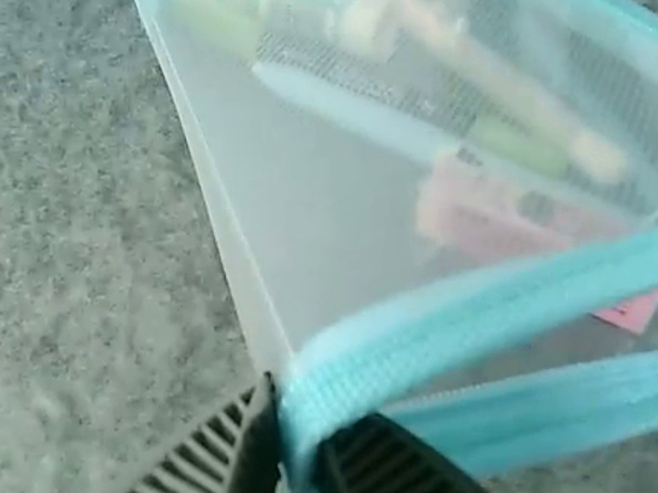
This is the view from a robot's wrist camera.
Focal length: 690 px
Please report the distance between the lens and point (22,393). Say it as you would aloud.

Seven inches

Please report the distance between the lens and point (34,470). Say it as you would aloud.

Seven inches

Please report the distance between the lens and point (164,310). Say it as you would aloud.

Seven inches

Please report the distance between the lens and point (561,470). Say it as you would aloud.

Six inches

